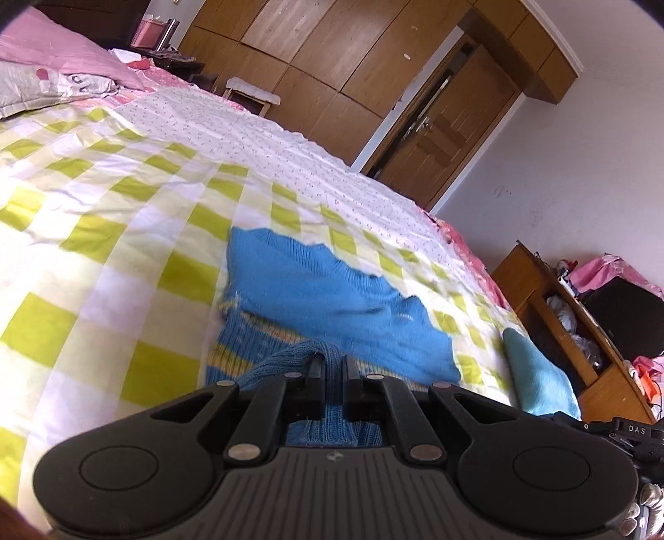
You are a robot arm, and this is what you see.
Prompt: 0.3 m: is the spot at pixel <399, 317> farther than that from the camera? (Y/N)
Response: Y

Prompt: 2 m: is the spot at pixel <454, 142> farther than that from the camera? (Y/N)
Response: Y

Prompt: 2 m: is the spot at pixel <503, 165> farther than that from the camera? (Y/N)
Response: Y

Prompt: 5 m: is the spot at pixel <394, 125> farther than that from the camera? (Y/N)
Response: N

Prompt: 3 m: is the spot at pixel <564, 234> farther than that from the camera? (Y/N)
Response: N

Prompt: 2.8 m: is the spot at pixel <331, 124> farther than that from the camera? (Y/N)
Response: N

